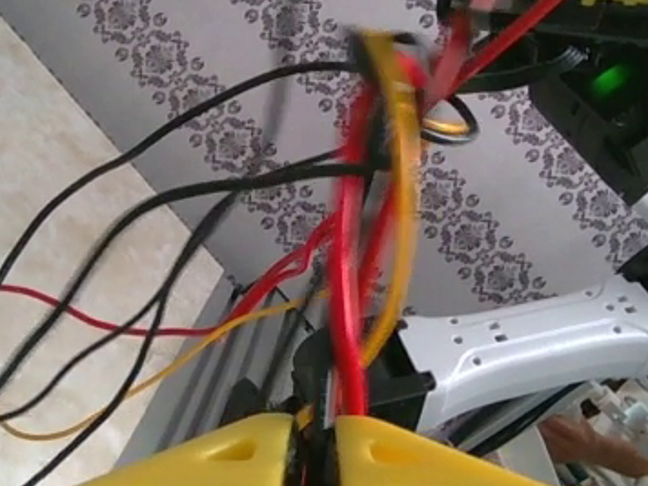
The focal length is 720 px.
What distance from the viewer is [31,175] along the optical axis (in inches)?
21.07

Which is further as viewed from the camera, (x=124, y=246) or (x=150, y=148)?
(x=150, y=148)

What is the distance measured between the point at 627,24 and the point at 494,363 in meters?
0.286

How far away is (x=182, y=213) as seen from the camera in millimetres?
782

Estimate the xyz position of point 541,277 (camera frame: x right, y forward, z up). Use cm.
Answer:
(23.7, 79.1, -3.7)

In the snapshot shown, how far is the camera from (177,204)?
778 millimetres

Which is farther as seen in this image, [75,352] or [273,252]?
[273,252]

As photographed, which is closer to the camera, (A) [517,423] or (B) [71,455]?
(B) [71,455]

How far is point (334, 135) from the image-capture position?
754 millimetres

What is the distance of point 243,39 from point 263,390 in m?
0.354

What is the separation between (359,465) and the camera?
0.255ft

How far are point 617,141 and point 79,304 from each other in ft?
1.158

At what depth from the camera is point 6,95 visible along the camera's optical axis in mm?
577

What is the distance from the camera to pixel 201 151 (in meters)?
0.767

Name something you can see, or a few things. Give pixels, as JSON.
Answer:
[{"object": "tight knot", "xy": [392, 110]}]

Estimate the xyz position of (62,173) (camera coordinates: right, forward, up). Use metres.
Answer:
(-0.213, 0.576, 0.057)

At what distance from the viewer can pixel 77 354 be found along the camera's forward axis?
45.5 centimetres

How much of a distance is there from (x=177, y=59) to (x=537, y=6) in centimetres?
59.7
